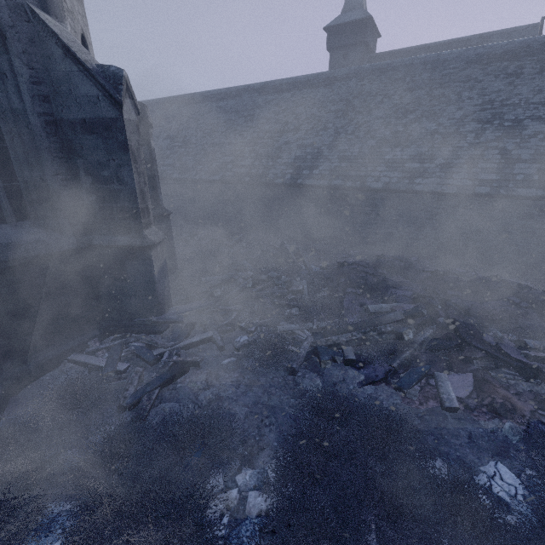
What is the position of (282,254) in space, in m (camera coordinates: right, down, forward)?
(0.43, -0.80, 11.86)

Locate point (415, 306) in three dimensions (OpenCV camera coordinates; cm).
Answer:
(345, 81, 655)

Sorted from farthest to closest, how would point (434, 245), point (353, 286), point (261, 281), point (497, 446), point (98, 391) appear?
point (434, 245) → point (261, 281) → point (353, 286) → point (98, 391) → point (497, 446)

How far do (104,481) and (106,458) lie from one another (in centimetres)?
25

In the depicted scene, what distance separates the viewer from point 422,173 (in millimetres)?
11125

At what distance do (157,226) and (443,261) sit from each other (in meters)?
10.5

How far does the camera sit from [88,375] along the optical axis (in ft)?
17.5

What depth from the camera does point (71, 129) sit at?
16.5ft

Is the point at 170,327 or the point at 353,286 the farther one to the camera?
the point at 353,286

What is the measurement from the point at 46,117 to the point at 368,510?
7622mm

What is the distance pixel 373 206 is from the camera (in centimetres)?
1206

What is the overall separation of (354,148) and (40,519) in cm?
1485

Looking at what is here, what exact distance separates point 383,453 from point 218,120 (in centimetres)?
2120

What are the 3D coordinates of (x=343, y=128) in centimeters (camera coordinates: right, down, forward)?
(366, -743, 1403)

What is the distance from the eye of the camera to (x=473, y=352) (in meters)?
5.44

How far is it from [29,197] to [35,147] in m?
0.89

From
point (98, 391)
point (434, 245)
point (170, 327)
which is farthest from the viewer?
point (434, 245)

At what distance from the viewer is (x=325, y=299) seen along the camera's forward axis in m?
7.57

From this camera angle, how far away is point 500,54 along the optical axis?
12.7 meters

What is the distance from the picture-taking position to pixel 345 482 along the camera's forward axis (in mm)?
3332

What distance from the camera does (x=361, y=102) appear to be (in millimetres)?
14570

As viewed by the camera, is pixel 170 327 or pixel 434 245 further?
pixel 434 245
